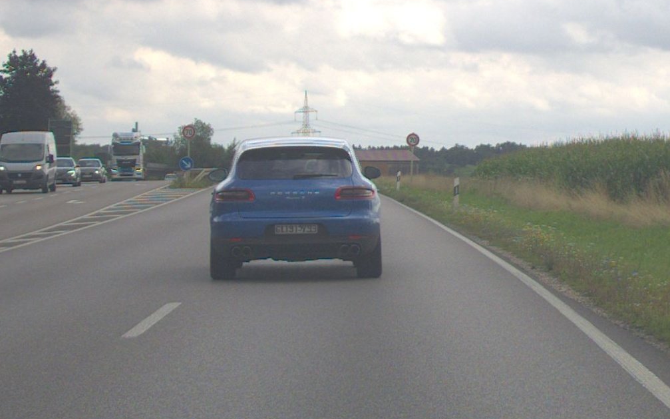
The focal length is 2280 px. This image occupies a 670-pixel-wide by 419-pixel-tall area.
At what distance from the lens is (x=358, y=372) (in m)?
14.5

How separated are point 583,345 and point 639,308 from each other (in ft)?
12.4

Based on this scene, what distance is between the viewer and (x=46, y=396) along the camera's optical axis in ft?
44.0

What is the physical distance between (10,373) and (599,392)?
399 centimetres

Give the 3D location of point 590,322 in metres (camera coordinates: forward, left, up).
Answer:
(18.15, -2.04, -0.90)

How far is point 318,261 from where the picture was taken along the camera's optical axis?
2471 cm

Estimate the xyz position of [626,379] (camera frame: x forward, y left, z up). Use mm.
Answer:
(13802, -1766, -1023)

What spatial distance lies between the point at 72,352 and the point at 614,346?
3866mm

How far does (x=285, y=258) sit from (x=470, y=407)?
1231 centimetres

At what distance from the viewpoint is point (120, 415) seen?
12401mm

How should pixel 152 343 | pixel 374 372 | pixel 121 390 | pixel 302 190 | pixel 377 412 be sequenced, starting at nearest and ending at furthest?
pixel 377 412 < pixel 121 390 < pixel 374 372 < pixel 152 343 < pixel 302 190

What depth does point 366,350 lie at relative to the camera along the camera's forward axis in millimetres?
16021

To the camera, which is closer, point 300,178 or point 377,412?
point 377,412

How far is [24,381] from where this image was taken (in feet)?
47.1

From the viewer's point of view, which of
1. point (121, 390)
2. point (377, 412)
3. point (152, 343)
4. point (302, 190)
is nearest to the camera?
point (377, 412)

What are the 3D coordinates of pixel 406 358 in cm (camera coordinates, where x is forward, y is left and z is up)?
(1534, -48, -100)

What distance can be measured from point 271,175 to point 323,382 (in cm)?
1051

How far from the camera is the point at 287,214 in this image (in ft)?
79.1

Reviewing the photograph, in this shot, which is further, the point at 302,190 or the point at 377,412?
the point at 302,190

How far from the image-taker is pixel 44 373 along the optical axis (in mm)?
14920

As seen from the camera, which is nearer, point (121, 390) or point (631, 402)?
point (631, 402)

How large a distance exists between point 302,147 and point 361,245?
131cm

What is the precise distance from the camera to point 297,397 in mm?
13118
